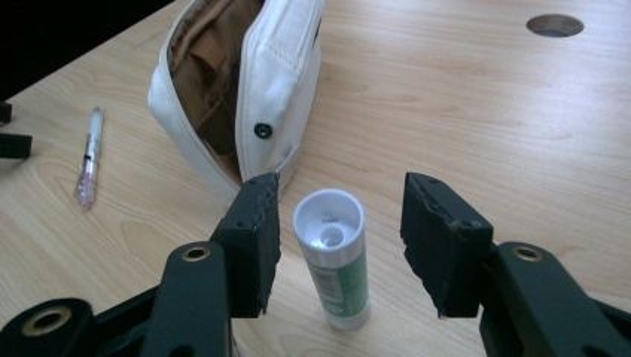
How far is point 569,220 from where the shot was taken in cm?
19.6

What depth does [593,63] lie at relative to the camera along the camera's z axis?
0.929 ft

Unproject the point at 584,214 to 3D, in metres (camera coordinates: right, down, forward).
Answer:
(0.165, 0.023, 0.197)

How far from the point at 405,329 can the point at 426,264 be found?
0.355ft

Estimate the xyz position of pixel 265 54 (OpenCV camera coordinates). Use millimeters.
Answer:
(-26, -65, 168)

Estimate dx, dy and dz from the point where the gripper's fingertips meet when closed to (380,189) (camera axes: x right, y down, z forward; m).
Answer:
(0.038, 0.002, 0.121)

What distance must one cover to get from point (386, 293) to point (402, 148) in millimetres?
117

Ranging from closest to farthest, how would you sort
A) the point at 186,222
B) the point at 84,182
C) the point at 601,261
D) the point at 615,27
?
the point at 601,261, the point at 186,222, the point at 84,182, the point at 615,27

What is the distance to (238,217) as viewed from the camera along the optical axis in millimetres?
76

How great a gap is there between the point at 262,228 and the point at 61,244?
255mm

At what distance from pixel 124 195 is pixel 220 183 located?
115 millimetres

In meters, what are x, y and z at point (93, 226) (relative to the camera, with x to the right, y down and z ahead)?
(-0.176, 0.039, 0.255)

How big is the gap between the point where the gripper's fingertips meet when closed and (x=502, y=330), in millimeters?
61

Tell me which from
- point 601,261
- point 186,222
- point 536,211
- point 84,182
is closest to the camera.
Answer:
point 601,261

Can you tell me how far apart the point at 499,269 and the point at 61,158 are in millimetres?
385

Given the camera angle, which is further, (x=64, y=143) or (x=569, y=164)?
(x=64, y=143)

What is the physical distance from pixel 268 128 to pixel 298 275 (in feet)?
0.308

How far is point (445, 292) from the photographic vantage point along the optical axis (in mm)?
75

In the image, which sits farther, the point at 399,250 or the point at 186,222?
the point at 186,222

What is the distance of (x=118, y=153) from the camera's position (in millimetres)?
308

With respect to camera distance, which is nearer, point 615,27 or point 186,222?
point 186,222

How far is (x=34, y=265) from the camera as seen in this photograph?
0.240 meters

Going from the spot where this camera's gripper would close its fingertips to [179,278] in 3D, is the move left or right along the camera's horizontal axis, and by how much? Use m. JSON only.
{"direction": "left", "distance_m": 0.035}

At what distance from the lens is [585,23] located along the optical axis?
12.70 inches

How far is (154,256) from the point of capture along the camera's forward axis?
0.228 meters

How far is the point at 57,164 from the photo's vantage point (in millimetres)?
313

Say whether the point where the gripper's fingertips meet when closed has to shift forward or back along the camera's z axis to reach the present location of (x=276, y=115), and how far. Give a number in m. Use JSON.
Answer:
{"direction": "forward", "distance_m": 0.055}
